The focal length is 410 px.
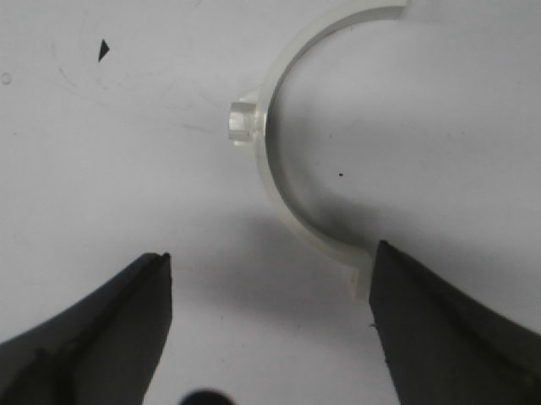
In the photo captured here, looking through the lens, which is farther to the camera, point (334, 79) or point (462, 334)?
point (334, 79)

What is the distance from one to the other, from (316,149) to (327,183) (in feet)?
0.058

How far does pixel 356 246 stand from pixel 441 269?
43mm

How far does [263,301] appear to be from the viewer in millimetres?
213

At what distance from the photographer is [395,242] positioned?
0.208m

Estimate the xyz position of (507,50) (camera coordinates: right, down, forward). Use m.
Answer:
(0.112, -0.064, 0.199)

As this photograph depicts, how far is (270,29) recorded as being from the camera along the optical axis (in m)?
0.203

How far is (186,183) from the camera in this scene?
0.210 m

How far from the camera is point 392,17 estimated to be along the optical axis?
0.200 m

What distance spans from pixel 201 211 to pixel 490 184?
5.63 inches

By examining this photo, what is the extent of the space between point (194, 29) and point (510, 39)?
0.498 ft

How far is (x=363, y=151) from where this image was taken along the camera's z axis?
20.5cm

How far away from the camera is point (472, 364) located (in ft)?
0.241

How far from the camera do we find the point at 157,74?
207mm

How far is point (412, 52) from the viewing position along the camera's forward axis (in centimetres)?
20.1

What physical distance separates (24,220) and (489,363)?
22.0 centimetres

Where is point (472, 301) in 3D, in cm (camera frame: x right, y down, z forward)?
(4.4, 2.6, 9.1)

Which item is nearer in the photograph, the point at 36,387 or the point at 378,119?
the point at 36,387

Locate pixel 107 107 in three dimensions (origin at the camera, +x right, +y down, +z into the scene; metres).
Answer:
(-0.082, -0.038, 0.209)

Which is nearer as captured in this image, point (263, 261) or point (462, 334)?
point (462, 334)

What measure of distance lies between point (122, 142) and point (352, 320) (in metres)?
0.147
